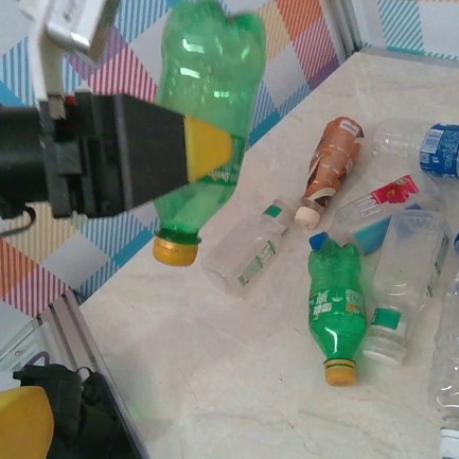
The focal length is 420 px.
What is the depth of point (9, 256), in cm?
67.3
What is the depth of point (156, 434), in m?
0.505
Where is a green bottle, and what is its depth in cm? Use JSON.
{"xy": [337, 322], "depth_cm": 42.6}
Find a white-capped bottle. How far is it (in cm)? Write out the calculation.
Location: (250, 246)
Opposite edges: (234, 227), (272, 260)
Size in pixels = √((272 - 234)² + (260 - 227)²) = 50 px
True size ≈ 6.8 cm
Distance = focal length · true size / size in pixels = 420 · 6.8 / 50 = 57.1 cm
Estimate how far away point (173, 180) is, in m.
0.219
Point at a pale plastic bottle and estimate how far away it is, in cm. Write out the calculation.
Location: (406, 272)
Opposite edges: (379, 360), (427, 211)
Size in pixels = √((427 - 379)² + (360 - 211)²) = 157 px
True size ≈ 16.9 cm
Distance = focal length · true size / size in pixels = 420 · 16.9 / 157 = 45.2 cm
